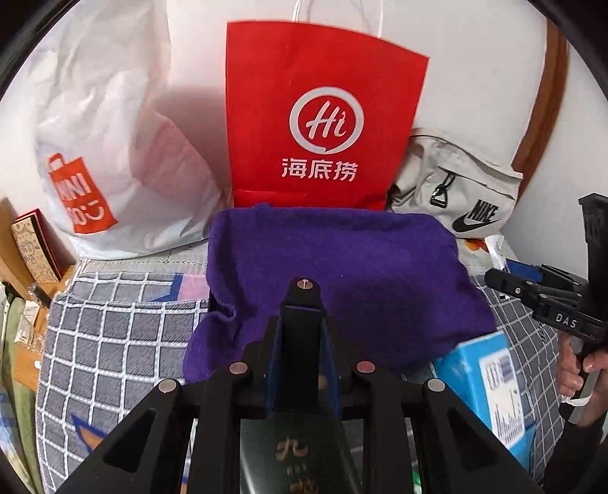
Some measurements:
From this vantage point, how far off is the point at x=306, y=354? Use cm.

Maybe 11.2 cm.

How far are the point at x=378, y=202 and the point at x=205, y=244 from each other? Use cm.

25.5 cm or so.

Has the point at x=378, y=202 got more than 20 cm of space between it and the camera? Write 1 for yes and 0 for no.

1

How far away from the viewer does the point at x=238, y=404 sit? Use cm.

The depth is 6.0 cm.

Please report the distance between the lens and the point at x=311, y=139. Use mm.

244 mm or so.

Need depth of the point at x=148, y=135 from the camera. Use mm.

Depth: 154 mm.

